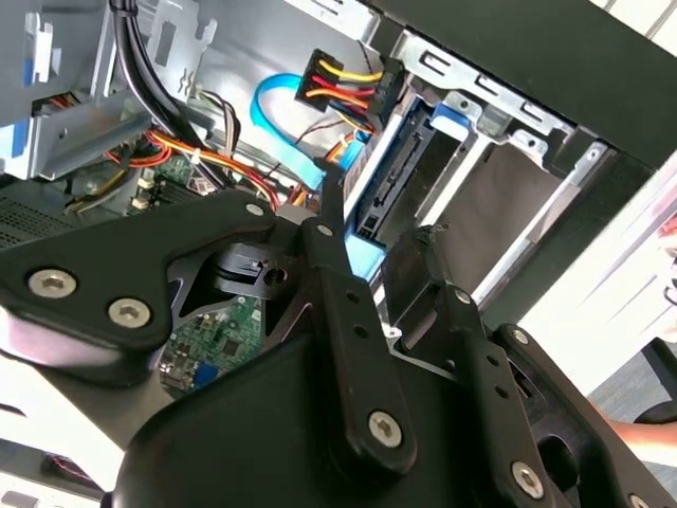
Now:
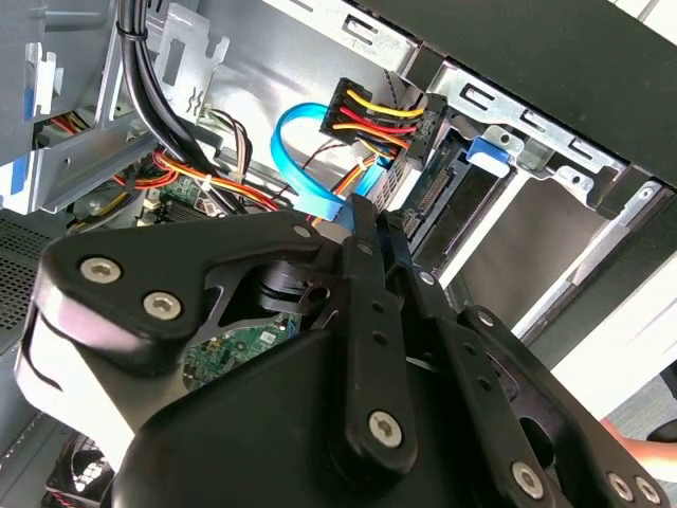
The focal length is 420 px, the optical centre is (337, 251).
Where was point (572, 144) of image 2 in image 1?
[523, 107]
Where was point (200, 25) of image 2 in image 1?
[190, 8]
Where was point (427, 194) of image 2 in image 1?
[397, 159]
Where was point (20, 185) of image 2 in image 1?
[20, 150]
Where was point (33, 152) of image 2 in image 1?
[32, 119]
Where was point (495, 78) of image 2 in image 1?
[450, 45]
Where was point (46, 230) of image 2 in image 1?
[45, 208]
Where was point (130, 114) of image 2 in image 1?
[124, 92]
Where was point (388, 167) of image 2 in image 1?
[366, 141]
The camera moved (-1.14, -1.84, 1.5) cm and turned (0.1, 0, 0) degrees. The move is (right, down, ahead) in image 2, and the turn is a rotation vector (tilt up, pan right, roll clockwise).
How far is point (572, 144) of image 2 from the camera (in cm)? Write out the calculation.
Match in image 1: (523, 107)
Lens distortion: small
Without the rotation = (523, 107) rotated by (-0.1, 0, 0) degrees = (523, 108)
Parallax in x = 523 - 572 = -49 px
Pixels from centre = 523 - 337 = 186 px
Depth = (focal length · move right - pixels from centre · move ahead) / parallax = (420 · (-1.14) - 186 · 1.5) / (-49) = (-478.8 - 279) / (-49) = -757.8 / (-49) = 15.5 cm
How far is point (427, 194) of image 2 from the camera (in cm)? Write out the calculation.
Match in image 1: (397, 159)
Lens distortion: small
Without the rotation = (397, 159) rotated by (-0.1, 0, 0) degrees = (397, 160)
Parallax in y = 160 - 194 = -34 px
Pixels from centre = 160 - 251 = -91 px
Depth = (focal length · move down - pixels from centre · move ahead) / parallax = (420 · (-1.84) - (-91) · 1.5) / (-34) = (-772.8 - (-136.5)) / (-34) = -636.3 / (-34) = 18.7 cm
